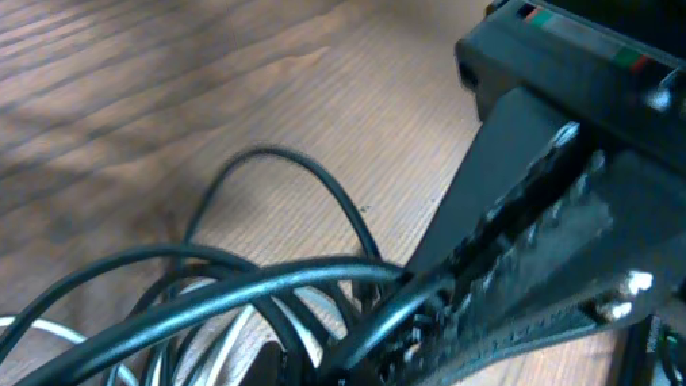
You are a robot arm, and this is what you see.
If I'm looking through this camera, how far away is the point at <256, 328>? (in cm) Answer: 21.7 cm or so.
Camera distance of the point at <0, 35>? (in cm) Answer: The camera is 18.9 cm from the point at <0, 35>.
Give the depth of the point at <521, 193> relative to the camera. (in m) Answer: Roughly 0.099 m from the viewpoint.
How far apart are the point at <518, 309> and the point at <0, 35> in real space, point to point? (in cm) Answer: About 23.3 cm.
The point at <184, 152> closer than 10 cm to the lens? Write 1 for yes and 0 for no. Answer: 0
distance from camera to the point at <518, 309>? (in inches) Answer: About 3.7 in from the camera.
